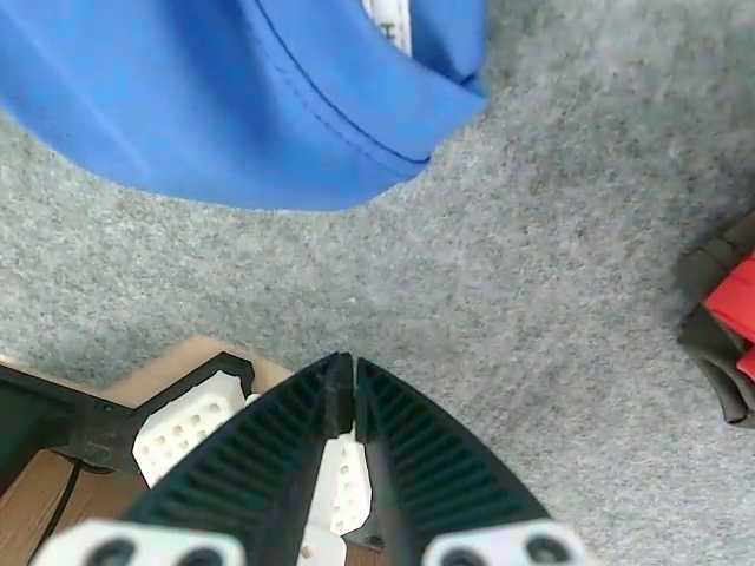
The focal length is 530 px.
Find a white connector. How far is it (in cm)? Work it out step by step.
Location: (171, 433)
Edge pixels: (137, 462), (235, 377)
Span in pixels = √((235 − 137)² + (462 − 377)²) = 130 px
Physical span ≈ 5.8 cm
Distance = focal length × physical span / span in pixels = 530 × 5.8 / 130 = 23.6 cm
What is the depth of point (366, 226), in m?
0.192
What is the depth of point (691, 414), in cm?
22.8
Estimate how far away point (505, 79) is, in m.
0.166
